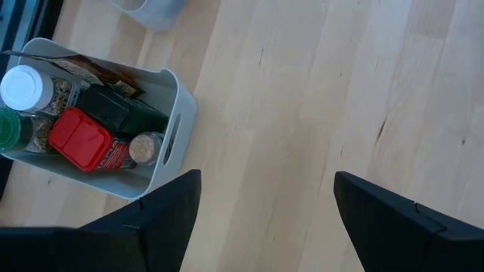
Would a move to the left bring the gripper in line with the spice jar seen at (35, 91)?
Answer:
Yes.
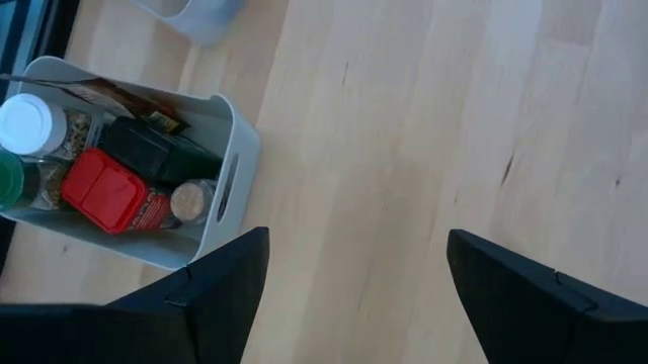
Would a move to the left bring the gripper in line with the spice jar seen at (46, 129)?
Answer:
Yes.
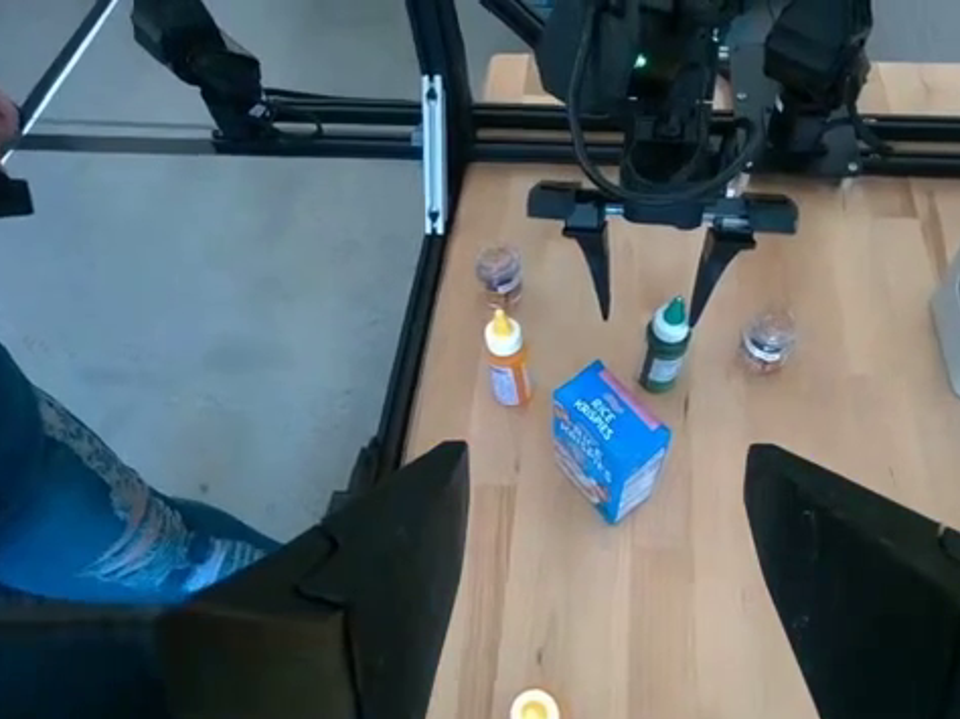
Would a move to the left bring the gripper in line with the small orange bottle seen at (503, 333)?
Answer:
Yes.
